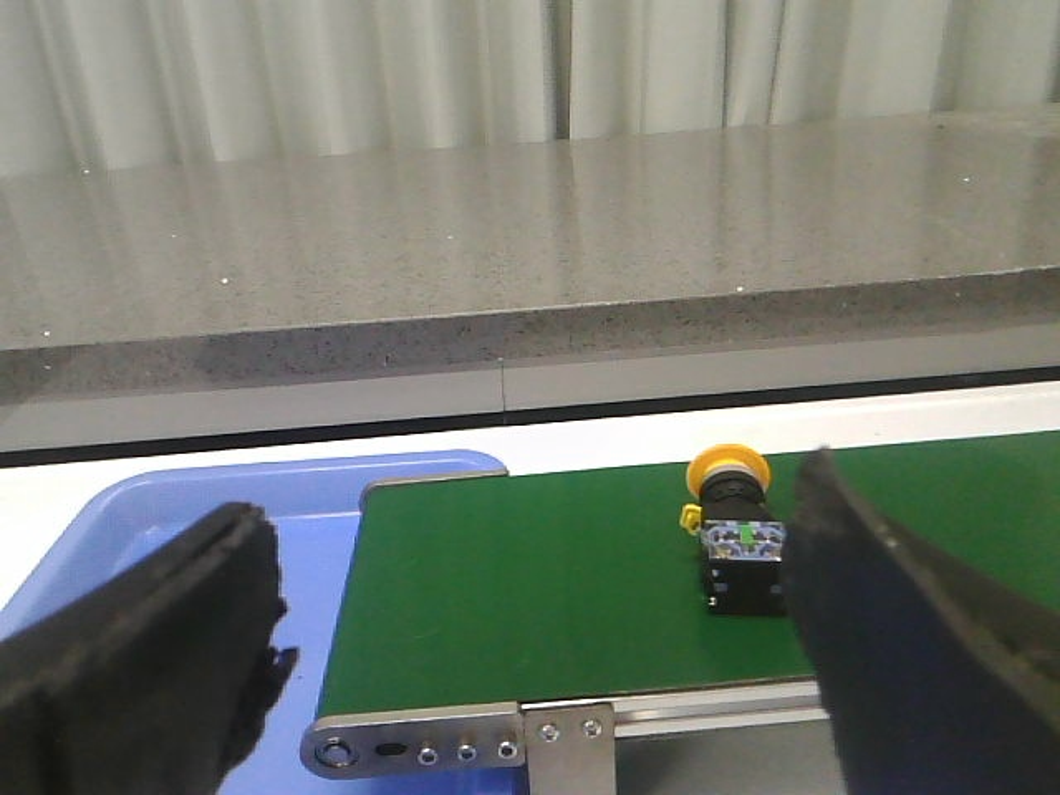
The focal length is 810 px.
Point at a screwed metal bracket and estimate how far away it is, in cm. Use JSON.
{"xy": [568, 737], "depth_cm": 30.1}
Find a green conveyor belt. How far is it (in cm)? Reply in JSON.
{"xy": [535, 587], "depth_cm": 35.4}
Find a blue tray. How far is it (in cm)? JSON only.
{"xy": [310, 497], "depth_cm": 51.4}
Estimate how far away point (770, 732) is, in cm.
31.6
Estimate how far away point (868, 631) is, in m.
0.088
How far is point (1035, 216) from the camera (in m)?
0.675
